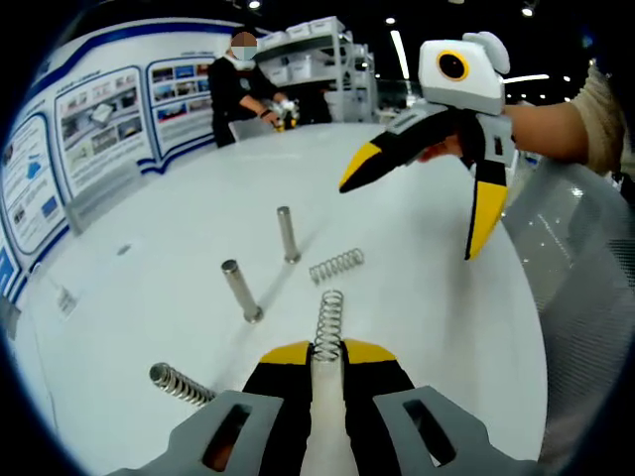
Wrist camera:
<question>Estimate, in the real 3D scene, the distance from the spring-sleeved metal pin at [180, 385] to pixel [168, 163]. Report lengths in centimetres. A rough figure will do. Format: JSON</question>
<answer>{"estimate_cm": 228}</answer>
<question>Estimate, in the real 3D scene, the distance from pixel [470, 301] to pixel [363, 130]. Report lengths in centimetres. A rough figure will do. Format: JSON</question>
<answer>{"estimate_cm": 108}</answer>
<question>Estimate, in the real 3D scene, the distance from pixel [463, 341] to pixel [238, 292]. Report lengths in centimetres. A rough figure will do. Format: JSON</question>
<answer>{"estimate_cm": 17}</answer>
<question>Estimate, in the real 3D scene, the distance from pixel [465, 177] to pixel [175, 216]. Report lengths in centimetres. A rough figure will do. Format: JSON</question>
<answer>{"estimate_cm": 63}</answer>
